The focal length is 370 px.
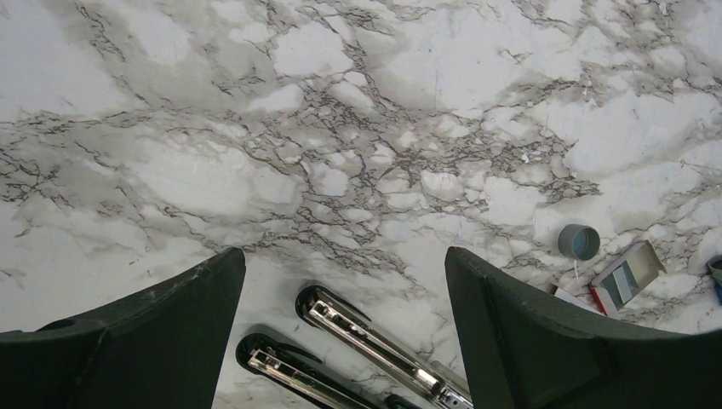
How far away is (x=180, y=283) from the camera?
102mm

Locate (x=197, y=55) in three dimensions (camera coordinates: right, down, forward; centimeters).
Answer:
(-11.6, -10.6, 25.4)

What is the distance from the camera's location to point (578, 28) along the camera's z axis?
32.7cm

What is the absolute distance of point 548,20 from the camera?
0.319 m

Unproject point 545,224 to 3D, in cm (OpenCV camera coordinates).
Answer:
(16.6, 1.4, 33.6)

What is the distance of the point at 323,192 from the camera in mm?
284

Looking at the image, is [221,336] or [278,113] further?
[278,113]

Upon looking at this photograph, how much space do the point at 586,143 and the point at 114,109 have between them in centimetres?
38.6

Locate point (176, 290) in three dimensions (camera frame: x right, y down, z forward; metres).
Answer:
(-0.049, 0.021, 0.095)

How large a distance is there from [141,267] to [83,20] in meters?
0.167

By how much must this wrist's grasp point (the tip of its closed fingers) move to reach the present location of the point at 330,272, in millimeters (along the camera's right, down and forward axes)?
(-19, 31, 142)

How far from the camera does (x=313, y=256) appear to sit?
0.940ft

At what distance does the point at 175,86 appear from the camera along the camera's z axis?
0.253 m

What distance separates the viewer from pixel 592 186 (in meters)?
0.345

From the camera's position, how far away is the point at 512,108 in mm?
318

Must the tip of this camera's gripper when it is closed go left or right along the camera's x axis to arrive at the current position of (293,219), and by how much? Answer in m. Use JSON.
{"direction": "left", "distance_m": 0.047}

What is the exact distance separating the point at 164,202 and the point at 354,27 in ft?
0.621

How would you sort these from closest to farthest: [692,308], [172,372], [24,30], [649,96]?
[172,372] < [24,30] < [649,96] < [692,308]

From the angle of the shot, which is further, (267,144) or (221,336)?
(267,144)

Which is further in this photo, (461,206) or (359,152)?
(461,206)

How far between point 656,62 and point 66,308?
53.7 centimetres

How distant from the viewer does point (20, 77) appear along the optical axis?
23.1 cm

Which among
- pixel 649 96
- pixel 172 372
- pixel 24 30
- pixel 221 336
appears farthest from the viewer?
pixel 649 96

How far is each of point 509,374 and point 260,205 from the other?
0.220 metres

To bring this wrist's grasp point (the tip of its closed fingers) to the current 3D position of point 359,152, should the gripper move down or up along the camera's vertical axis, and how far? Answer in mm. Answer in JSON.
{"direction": "up", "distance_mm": 62}

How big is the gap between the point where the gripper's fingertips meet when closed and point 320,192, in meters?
0.141

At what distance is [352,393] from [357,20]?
284 millimetres
